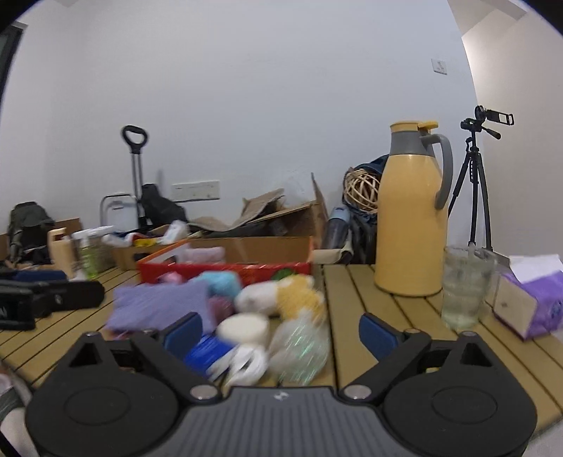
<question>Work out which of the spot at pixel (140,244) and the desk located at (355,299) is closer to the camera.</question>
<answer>The desk located at (355,299).</answer>
